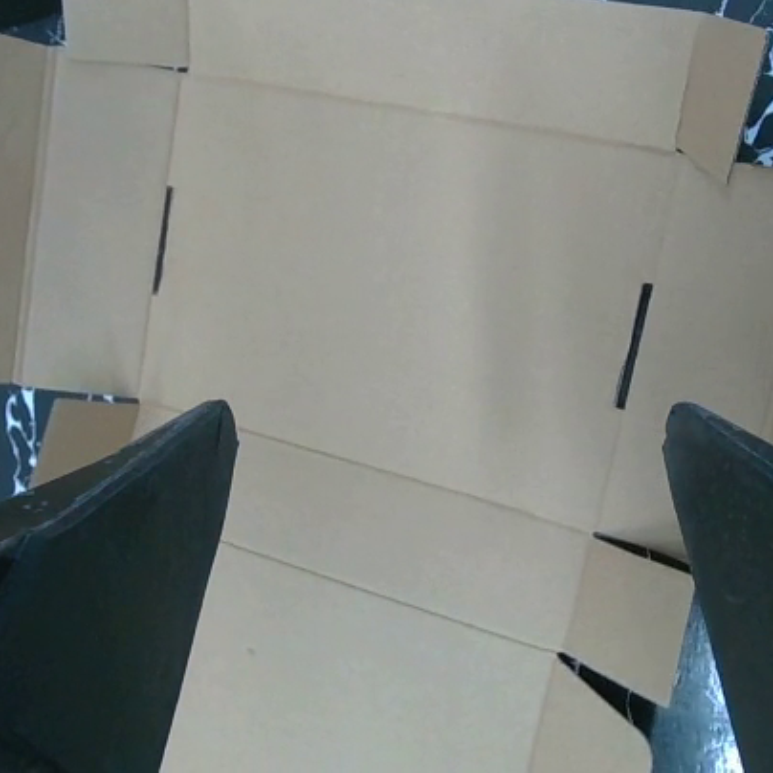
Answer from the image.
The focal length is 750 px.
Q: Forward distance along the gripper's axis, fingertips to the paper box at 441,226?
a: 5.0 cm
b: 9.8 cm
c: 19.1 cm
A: c
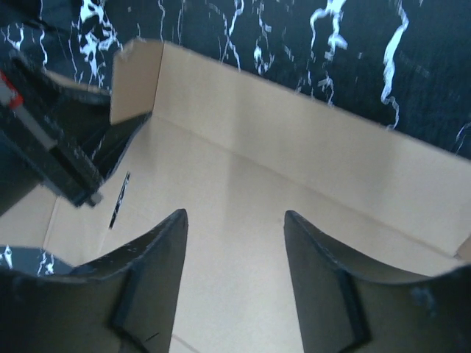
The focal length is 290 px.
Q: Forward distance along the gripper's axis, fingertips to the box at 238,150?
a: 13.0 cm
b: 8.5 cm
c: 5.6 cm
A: b
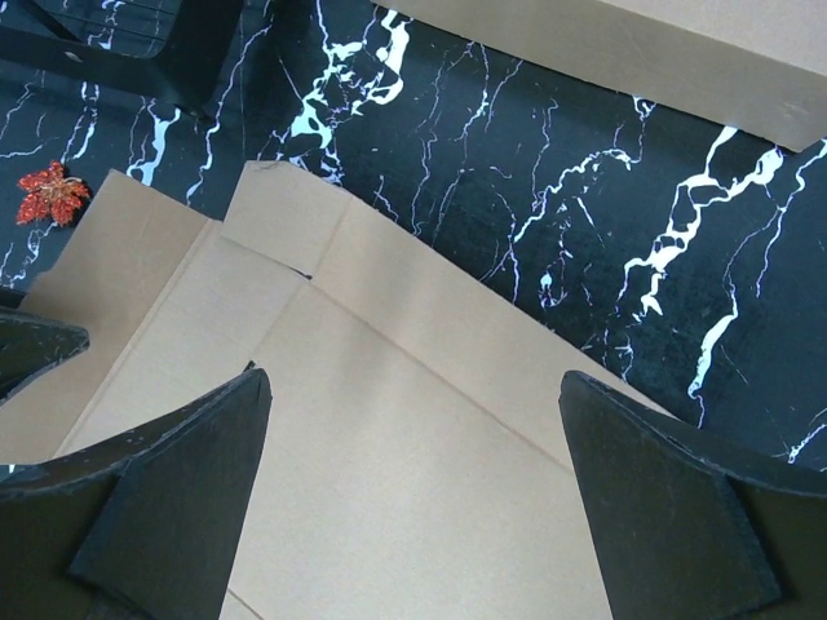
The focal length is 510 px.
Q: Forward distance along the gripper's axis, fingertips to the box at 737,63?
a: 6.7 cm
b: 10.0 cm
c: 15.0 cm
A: c
